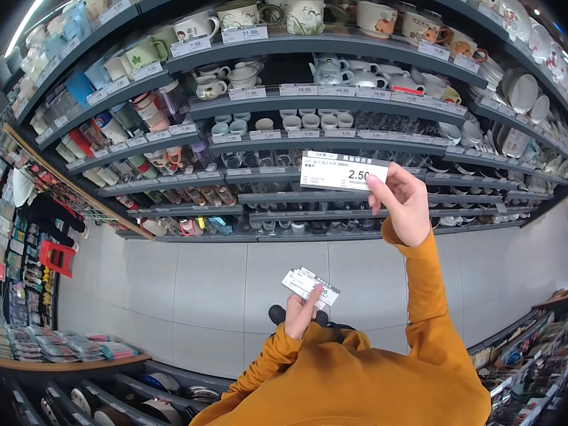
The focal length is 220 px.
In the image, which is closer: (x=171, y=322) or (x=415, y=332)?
(x=415, y=332)

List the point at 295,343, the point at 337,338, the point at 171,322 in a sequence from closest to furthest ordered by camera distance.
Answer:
the point at 295,343
the point at 337,338
the point at 171,322

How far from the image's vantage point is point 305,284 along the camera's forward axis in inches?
16.94

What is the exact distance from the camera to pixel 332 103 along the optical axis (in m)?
0.727

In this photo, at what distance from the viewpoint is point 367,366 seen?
26.0cm

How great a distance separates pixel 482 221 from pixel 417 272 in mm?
1935

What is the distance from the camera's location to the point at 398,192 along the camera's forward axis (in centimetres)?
26.1

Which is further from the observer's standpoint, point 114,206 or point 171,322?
point 171,322

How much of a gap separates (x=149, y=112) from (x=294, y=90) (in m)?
0.469

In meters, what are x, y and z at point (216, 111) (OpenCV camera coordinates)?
(-0.246, -0.375, 0.715)

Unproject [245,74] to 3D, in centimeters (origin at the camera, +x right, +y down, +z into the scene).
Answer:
(-10.2, -37.9, 49.9)

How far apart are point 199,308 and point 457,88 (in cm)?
201.6

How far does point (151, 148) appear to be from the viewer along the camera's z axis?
2.398 ft

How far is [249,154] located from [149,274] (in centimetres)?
149.6

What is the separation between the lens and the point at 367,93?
0.500 meters

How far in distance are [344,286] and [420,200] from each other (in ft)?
4.345

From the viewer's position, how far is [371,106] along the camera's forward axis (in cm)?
68.4

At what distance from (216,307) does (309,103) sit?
58.08 inches

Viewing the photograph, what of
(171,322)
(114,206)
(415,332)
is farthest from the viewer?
(171,322)

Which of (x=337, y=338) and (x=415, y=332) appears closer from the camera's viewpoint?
(x=415, y=332)

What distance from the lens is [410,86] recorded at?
1.573ft

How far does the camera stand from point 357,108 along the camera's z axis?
69.5cm

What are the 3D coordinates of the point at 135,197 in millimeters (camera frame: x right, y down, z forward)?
(-897, -101, 1095)
